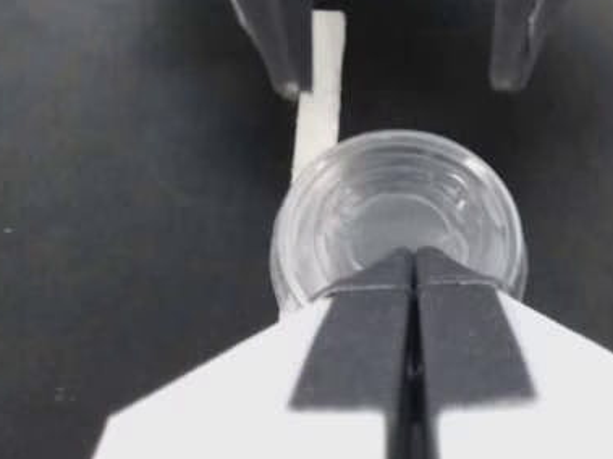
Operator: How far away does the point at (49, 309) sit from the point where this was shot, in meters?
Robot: Depth: 0.211 meters.
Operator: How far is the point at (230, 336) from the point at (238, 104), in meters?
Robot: I get 0.055 meters.
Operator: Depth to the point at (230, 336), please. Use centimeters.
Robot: The camera is 20.6 centimeters from the point at (230, 336).
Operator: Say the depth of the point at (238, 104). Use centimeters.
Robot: About 23.1 centimeters from the camera.
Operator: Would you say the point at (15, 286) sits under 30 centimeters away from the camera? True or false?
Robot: True
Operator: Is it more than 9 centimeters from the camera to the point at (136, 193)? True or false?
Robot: True
